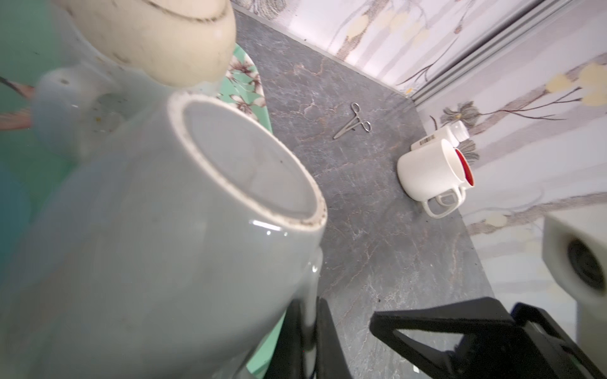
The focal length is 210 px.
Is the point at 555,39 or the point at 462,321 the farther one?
the point at 555,39

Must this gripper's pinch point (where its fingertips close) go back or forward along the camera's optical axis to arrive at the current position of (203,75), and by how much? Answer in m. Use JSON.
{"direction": "forward", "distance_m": 0.032}

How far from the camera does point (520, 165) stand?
55.5 centimetres

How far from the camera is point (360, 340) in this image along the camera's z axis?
0.226m

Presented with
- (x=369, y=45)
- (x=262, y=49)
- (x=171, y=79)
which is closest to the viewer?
(x=171, y=79)

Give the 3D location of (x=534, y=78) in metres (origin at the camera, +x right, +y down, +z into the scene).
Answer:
(0.560, -0.256, 0.529)

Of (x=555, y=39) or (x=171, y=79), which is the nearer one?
(x=171, y=79)

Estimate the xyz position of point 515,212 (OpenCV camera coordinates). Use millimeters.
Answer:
(550, 63, 567)

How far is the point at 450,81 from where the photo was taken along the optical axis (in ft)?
2.130

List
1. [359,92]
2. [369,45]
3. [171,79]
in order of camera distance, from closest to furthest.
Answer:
[171,79]
[359,92]
[369,45]

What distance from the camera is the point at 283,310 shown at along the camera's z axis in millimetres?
81

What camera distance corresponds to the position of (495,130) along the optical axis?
1.928 ft

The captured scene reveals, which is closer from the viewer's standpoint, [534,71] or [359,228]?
[359,228]

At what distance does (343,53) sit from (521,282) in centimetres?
72.0

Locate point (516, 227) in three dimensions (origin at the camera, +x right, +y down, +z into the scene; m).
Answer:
(0.553, 0.102, 0.569)

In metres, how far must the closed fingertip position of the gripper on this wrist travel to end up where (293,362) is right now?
0.034

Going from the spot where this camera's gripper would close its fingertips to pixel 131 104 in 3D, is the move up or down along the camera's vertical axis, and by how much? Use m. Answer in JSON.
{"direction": "up", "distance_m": 0.098}

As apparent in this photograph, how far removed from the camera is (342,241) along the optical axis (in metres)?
0.260

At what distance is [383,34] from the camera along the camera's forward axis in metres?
0.461

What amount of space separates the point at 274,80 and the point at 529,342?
1.040 ft

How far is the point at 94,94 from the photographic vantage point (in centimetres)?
10.3

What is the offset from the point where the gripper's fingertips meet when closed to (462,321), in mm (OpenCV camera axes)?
(90, 23, 30)

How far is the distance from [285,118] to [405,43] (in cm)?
42.2

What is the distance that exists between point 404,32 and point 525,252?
611 mm

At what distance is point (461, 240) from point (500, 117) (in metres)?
0.343

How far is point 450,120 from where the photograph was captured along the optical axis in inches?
26.20

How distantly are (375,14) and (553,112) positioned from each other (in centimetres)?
49.0
